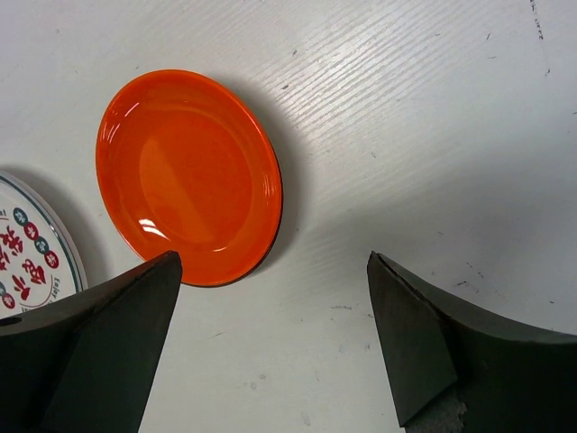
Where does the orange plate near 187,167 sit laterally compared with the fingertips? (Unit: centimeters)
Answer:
The side-to-side move that centers the gripper on the orange plate near 187,167 is 7 centimeters left.
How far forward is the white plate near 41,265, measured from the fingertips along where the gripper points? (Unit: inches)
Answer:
The forward offset of the white plate near 41,265 from the gripper's fingertips along the gripper's axis is 4 inches.
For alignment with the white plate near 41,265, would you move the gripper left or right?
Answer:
Measured against the claw, the white plate near 41,265 lies left.
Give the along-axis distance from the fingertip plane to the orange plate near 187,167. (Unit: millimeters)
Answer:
The forward distance from the fingertips along the tool axis to the orange plate near 187,167 is 113 millimeters.
